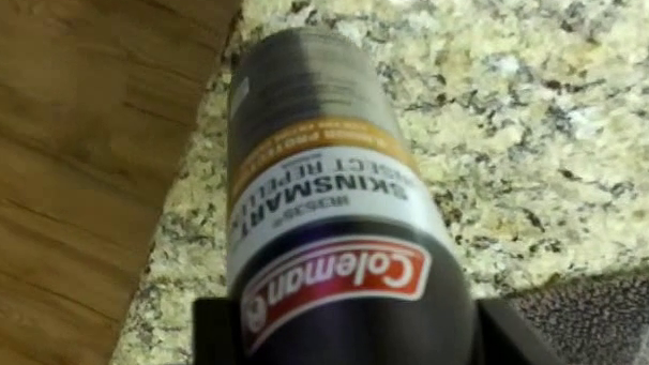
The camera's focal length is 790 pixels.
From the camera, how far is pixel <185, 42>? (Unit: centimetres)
About 120.8 centimetres.
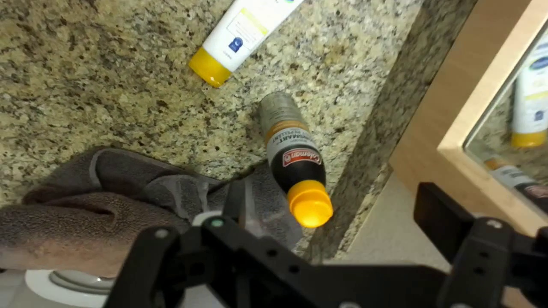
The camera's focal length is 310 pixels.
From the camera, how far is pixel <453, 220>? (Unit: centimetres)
About 12.8 centimetres.
